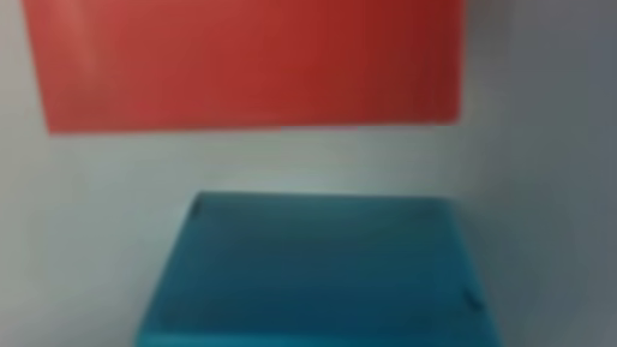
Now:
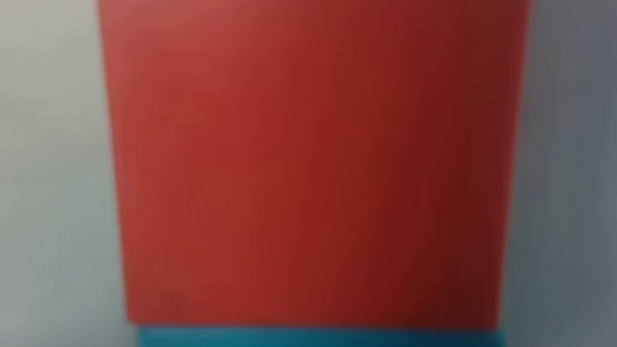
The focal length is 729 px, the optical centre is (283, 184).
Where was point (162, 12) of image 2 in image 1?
out of view
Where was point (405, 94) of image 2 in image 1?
out of view
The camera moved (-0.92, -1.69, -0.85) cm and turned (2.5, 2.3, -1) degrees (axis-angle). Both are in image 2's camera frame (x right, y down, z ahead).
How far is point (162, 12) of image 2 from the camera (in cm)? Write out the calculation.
In image 1: out of view, so can't triangulate
Depth by eye ≈ 7.2 cm
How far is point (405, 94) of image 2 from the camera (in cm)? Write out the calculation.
In image 1: out of view, so can't triangulate
Depth by eye ≈ 7.3 cm
